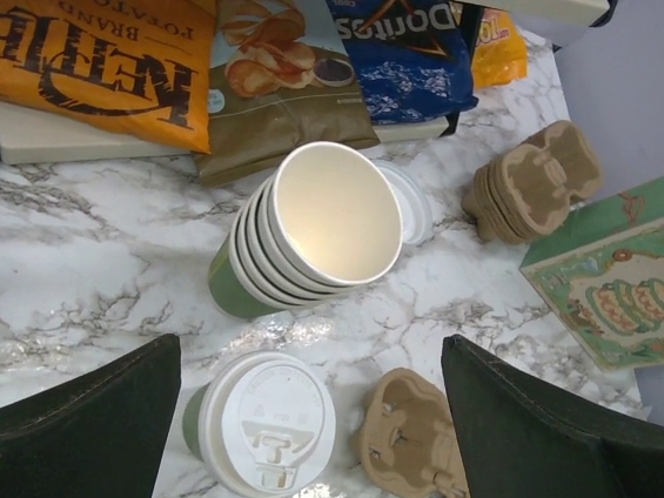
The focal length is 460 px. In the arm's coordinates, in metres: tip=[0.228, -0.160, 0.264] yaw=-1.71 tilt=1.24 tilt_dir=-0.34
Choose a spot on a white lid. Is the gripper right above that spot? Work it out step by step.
White lid: pixel (413, 200)
Spot straight below the gripper: (159, 398)
Gap right in the picture: about 0.216 m
Gap up in the picture: about 0.201 m
Picture right, in the arm's axes = (cos(yaw), sin(yaw)) = (cos(-1.71), sin(-1.71)) = (-0.139, -0.990)
Picture up, in the arm's axes = (-sin(yaw), cos(yaw)) = (0.990, -0.139)
Move = gap right * picture right + gap up * picture up = 0.216 * (-0.139, -0.990) + 0.201 * (0.990, -0.139) = (0.169, -0.242) m
Target = tip + move = (0.228, -0.160) + (0.169, -0.242) = (0.397, -0.402) m
Distance to move = sqrt(0.169^2 + (-0.242)^2) = 0.295 m
Lined up (within 0.02 m)? 0.295 >= 0.02, so no
